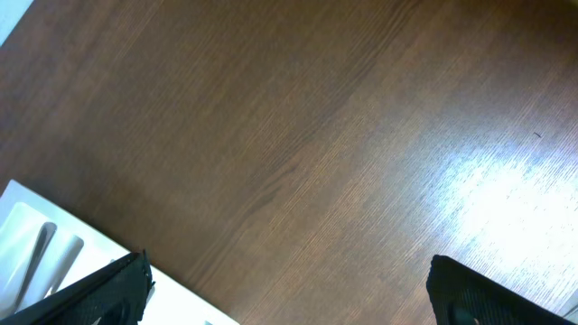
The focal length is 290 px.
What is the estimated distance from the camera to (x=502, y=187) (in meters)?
0.371

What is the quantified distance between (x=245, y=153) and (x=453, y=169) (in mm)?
269

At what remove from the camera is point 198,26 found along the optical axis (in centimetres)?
38.4

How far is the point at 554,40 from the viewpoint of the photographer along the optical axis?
0.365 metres

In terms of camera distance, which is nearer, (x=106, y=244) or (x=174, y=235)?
(x=106, y=244)

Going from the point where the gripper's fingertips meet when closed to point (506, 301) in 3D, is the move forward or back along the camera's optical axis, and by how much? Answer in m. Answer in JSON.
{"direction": "back", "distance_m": 0.031}

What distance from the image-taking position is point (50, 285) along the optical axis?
39.1 cm

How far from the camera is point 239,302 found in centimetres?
38.6

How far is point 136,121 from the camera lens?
0.388 meters

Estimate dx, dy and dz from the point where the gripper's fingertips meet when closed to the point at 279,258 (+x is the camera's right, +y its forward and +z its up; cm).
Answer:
(-0.9, 28.8, -9.2)

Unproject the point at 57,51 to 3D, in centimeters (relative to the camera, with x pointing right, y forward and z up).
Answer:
(-30.9, 39.1, 14.9)

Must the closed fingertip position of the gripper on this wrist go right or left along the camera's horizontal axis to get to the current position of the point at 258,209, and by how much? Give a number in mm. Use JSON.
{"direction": "left", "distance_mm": 36}

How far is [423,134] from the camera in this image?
37.3 centimetres

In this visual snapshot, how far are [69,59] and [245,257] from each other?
0.355 meters

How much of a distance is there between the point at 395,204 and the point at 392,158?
0.195 feet

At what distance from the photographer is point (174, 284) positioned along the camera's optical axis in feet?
1.136

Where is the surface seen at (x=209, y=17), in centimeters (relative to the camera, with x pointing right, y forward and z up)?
(-10.0, 38.3, 18.9)

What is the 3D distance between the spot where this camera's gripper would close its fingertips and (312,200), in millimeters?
288

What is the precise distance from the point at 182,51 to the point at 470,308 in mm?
405

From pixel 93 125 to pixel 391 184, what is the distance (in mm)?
402

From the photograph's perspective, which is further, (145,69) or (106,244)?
(145,69)

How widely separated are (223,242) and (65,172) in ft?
0.771

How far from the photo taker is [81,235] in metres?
0.352

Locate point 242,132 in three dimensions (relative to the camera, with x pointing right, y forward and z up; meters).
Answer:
(-0.057, 0.383, 0.038)
